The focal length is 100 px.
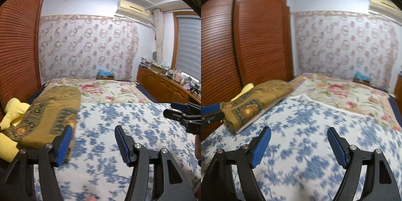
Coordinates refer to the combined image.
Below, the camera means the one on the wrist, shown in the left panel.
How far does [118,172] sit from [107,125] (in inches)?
6.22

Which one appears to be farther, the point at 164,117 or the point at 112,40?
the point at 112,40

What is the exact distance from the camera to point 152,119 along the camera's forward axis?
345 mm

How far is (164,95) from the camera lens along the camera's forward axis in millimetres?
1427

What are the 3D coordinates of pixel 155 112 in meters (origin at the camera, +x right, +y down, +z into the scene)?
(0.258, 0.055, 0.386)

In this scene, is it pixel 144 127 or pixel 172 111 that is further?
pixel 144 127

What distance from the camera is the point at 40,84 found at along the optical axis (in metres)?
1.079

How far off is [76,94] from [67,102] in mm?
80

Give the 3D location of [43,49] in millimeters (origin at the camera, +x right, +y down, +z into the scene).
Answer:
(-1177, -1102, 1529)

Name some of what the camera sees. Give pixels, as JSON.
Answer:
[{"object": "louvred brown wooden door", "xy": [9, 61]}]

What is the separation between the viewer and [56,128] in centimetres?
18.6

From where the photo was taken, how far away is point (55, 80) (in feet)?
4.078

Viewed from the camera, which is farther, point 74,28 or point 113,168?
point 74,28

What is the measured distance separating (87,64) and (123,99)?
130.7 cm

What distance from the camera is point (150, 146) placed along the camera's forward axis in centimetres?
23.0

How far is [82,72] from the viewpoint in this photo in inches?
79.04

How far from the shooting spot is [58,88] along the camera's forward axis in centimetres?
36.7

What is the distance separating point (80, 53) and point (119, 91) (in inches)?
48.60
